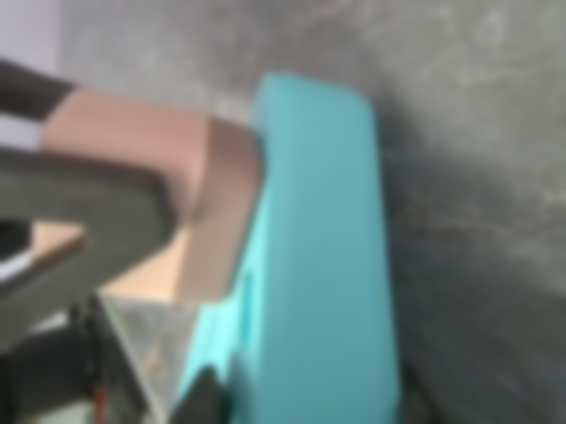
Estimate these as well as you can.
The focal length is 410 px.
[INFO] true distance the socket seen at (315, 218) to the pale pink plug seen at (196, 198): 3 centimetres
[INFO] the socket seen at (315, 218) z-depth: 9 centimetres
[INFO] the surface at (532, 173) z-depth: 9 centimetres
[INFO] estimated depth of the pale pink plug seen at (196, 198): 9 centimetres
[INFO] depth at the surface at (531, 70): 9 centimetres
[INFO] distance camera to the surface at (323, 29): 14 centimetres
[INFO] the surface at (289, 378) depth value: 8 centimetres
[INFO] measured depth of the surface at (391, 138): 12 centimetres
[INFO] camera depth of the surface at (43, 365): 35 centimetres
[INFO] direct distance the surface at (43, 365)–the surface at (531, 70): 38 centimetres
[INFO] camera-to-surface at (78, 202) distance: 8 centimetres
